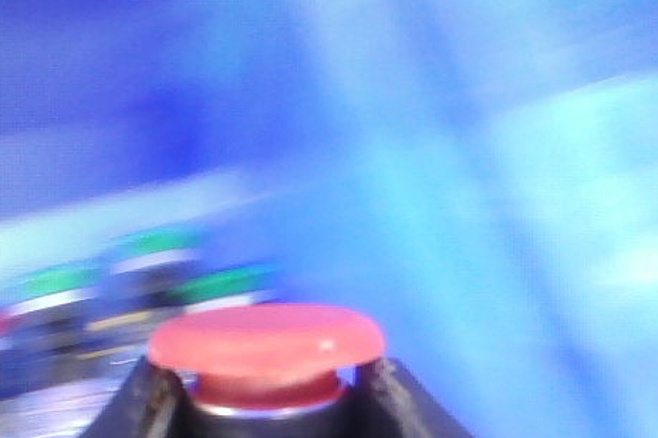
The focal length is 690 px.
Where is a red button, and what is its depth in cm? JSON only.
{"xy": [259, 356], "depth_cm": 8.7}
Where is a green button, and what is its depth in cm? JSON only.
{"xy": [212, 289], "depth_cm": 35.3}
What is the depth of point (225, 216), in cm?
34.9
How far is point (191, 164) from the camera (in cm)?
37.0
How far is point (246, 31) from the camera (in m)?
0.278
